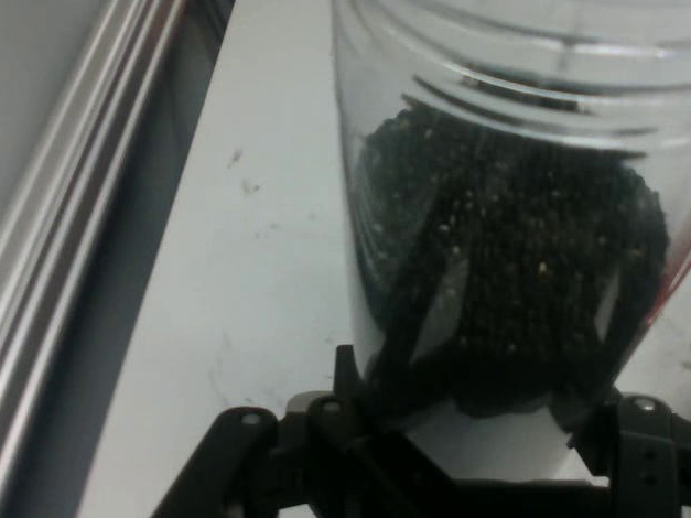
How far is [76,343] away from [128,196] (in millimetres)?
178

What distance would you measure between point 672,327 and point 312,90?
313 mm

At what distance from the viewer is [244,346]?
39.9cm

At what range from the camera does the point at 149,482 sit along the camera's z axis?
364 mm

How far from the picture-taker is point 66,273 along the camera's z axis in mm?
582

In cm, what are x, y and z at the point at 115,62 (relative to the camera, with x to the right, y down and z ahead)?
(-24.0, -20.5, 70.0)

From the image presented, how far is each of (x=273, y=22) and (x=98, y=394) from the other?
38.0cm

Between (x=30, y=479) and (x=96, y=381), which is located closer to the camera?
(x=30, y=479)

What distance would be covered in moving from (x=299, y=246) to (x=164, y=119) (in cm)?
48.7

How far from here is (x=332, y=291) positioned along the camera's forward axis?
1.329 feet

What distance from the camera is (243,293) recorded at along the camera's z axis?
422mm

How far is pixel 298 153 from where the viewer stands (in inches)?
19.07

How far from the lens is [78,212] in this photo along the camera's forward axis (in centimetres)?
60.3

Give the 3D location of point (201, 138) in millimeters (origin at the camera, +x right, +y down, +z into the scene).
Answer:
(-113, -95, 522)

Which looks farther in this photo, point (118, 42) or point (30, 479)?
point (118, 42)

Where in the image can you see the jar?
(511, 213)

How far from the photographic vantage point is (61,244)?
0.577 meters

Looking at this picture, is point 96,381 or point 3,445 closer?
point 3,445
